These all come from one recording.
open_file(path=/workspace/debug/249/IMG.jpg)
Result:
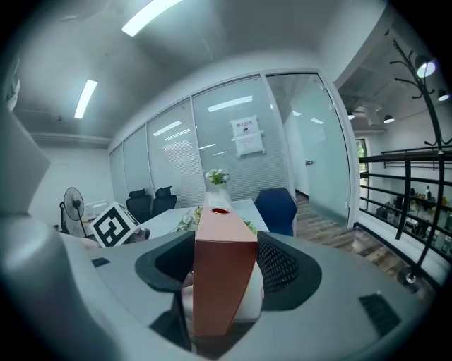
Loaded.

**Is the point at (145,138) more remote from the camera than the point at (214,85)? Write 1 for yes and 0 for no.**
1

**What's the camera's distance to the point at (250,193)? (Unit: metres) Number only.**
1.32

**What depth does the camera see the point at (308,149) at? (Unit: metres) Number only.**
1.67

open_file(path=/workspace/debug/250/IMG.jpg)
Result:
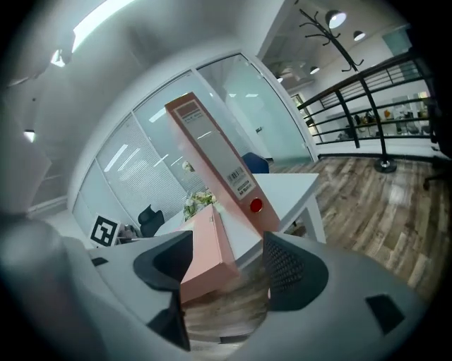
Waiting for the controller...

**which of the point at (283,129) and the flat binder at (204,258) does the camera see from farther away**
point at (283,129)

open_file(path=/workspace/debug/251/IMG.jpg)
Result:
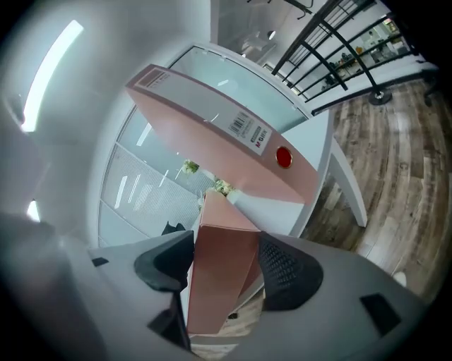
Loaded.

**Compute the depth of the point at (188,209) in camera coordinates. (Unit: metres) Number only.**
1.43

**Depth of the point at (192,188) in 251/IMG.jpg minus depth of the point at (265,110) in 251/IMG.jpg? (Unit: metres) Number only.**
-0.37

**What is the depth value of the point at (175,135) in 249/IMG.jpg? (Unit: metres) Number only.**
1.55

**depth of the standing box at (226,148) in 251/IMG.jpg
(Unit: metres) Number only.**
0.13

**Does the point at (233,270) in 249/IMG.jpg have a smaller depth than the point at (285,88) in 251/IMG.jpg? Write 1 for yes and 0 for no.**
1

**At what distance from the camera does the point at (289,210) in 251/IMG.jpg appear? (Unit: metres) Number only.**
0.17

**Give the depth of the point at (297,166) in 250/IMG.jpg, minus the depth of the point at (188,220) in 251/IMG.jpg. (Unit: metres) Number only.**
0.37

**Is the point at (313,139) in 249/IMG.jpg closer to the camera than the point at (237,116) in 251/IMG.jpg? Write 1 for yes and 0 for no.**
0

